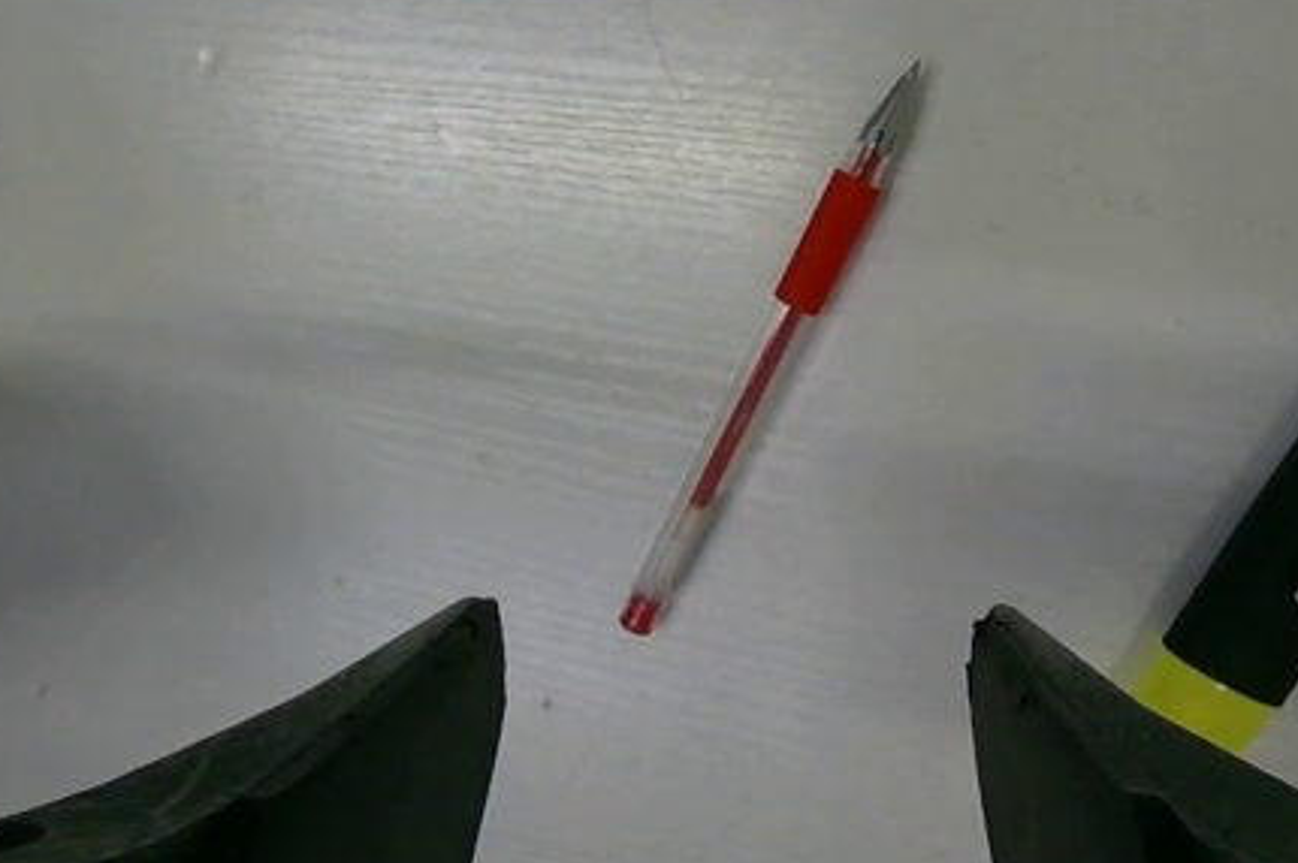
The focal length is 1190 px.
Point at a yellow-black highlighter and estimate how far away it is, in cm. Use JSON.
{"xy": [1239, 650], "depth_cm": 23.6}
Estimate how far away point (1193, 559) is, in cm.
24.9
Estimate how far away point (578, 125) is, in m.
0.253
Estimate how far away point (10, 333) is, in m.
0.293
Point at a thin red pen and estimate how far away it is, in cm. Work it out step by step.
Pixel: (855, 191)
Edges: (634, 633), (920, 60)
Size in the image = sqrt((920 - 634)^2 + (633 - 60)^2) = 640 px
True size: about 13.8 cm
Depth = focal length * true size / size in the image = 1190 * 13.8 / 640 = 25.7 cm
